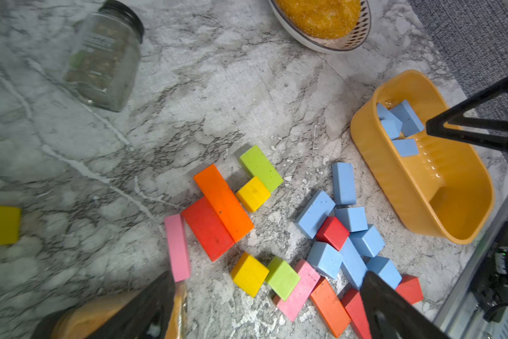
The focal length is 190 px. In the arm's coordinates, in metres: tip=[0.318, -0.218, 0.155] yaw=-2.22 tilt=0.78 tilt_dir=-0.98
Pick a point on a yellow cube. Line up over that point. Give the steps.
Yellow cube: at (250, 272)
Where the gripper would land: (227, 249)
Error right in the picture ≈ 0.020 m
Error up in the picture ≈ -0.018 m
Picture right, in the arm's axes = (cos(yaw), sin(yaw)) = (cos(-2.22), sin(-2.22)) = (-0.605, -0.797)
Picture up, in the arm's axes = (-sin(yaw), cos(yaw)) = (0.797, -0.605)
Move = error right * picture right + error up * picture up = 0.020 * (-0.605, -0.797) + (-0.018) * (0.797, -0.605) = (-0.026, -0.005) m
Goal = tip + move = (0.318, -0.218) + (-0.026, -0.005) = (0.292, -0.223) m
Length of the move = sqrt((-0.026)^2 + (-0.005)^2) = 0.026 m
Lined up before moving (within 0.02 m)? 0.026 >= 0.02, so no
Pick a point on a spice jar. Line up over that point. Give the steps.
Spice jar: at (99, 72)
Where the gripper would land: (227, 249)
Error right in the picture ≈ -0.138 m
Error up in the picture ≈ 0.162 m
Picture right, in the arm's axes = (cos(yaw), sin(yaw)) = (cos(-2.22), sin(-2.22)) = (-0.605, -0.797)
Picture up, in the arm's axes = (-sin(yaw), cos(yaw)) = (0.797, -0.605)
Move = error right * picture right + error up * picture up = -0.138 * (-0.605, -0.797) + 0.162 * (0.797, -0.605) = (0.213, 0.012) m
Goal = tip + move = (0.318, -0.218) + (0.213, 0.012) = (0.531, -0.206) m
Length of the move = sqrt(0.213^2 + 0.012^2) = 0.213 m
Lined up before moving (within 0.02 m)? 0.213 >= 0.02, so no
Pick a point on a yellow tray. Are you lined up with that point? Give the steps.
Yellow tray: at (436, 185)
Where the gripper would land: (227, 249)
Error right in the picture ≈ 0.378 m
Error up in the picture ≈ 0.094 m
Picture right, in the arm's axes = (cos(yaw), sin(yaw)) = (cos(-2.22), sin(-2.22)) = (-0.605, -0.797)
Picture up, in the arm's axes = (-sin(yaw), cos(yaw)) = (0.797, -0.605)
Move = error right * picture right + error up * picture up = 0.378 * (-0.605, -0.797) + 0.094 * (0.797, -0.605) = (-0.154, -0.358) m
Goal = tip + move = (0.318, -0.218) + (-0.154, -0.358) = (0.164, -0.576) m
Length of the move = sqrt((-0.154)^2 + (-0.358)^2) = 0.390 m
Lined up (within 0.02 m)? 0.390 >= 0.02, so no
